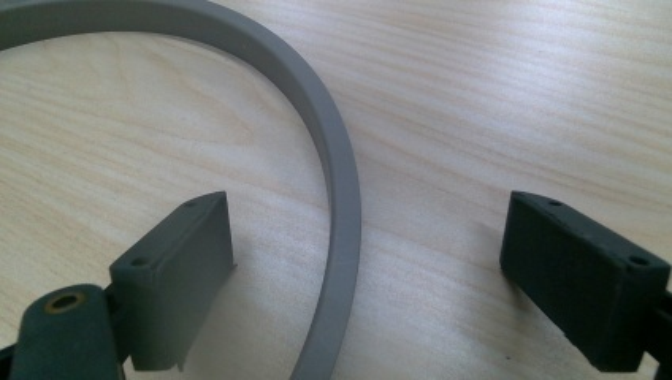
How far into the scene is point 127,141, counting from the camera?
12.4cm.
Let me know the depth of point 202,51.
14.7cm.
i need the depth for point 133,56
14.6cm.
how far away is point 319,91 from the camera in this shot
11.6cm.
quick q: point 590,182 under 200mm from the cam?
Yes.
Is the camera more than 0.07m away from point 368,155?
Yes.
